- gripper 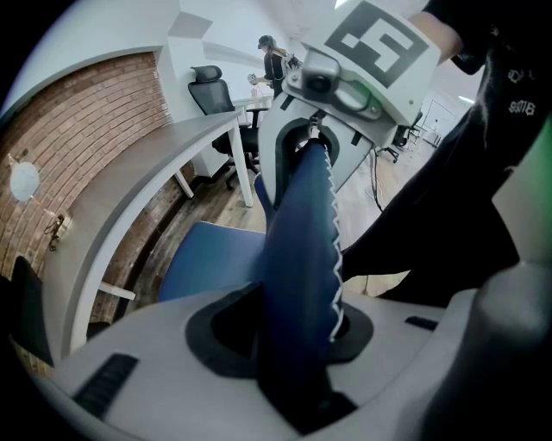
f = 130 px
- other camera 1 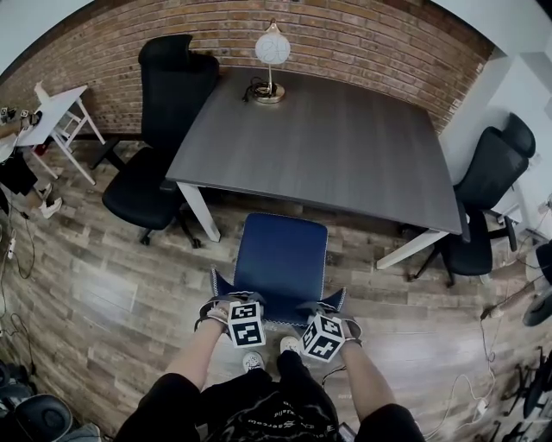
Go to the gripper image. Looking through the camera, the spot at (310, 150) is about 0.109 metres away.
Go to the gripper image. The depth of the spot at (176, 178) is 1.007 metres.
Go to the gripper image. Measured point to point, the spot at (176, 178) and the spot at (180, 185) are 0.089 metres apart.
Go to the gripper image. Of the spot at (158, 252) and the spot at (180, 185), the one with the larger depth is the spot at (180, 185).
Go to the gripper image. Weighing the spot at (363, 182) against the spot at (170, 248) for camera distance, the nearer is the spot at (170, 248).
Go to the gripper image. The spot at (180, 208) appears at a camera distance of 1.128 metres.
